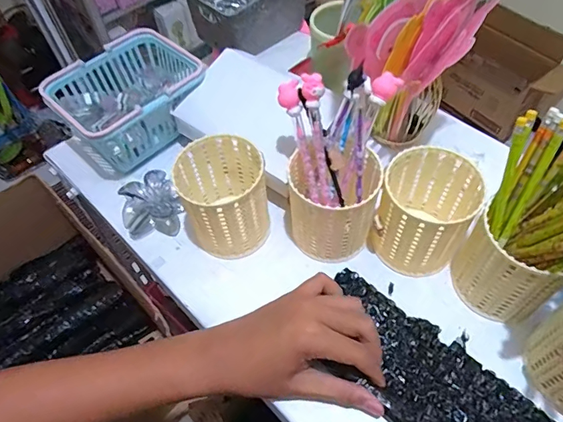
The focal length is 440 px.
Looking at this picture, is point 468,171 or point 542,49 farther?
point 542,49

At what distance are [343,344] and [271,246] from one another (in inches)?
5.93

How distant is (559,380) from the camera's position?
341 millimetres

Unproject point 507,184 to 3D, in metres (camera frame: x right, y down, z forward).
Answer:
(0.183, -0.021, 0.353)

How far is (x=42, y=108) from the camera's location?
221.4 cm

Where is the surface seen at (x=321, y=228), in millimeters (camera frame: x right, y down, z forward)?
(37, 16, 402)

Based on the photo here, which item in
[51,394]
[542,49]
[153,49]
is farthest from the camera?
[542,49]

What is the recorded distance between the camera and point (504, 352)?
0.39 m

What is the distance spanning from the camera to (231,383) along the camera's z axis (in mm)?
346

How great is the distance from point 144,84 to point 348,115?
0.30 meters

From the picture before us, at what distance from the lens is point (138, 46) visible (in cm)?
55.0

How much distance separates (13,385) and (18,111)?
1852mm

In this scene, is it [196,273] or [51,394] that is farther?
[196,273]

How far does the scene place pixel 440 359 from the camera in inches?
14.74

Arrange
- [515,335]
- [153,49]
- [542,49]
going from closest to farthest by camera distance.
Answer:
[515,335]
[153,49]
[542,49]

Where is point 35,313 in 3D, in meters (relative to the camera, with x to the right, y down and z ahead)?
(-0.420, 0.175, 0.742)

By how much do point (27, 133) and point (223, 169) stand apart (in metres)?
1.89

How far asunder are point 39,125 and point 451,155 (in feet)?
6.62

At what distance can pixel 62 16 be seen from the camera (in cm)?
174.8

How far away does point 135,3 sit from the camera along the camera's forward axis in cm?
126.8

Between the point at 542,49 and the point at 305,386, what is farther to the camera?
the point at 542,49

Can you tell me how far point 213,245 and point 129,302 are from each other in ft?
1.32

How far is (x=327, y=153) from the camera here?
40.0cm
